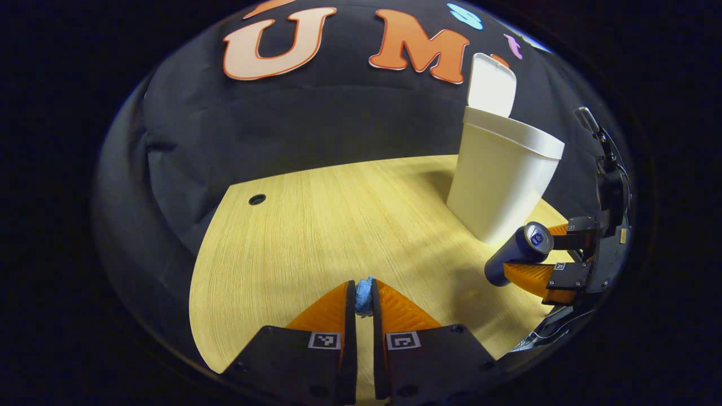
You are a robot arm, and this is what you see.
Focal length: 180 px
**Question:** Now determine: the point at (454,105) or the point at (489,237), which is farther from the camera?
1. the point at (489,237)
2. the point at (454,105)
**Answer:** 2. the point at (454,105)

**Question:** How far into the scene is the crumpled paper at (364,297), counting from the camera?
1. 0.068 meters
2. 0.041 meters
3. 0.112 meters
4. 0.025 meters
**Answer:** 3. 0.112 meters

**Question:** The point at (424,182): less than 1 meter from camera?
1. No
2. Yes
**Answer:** 2. Yes

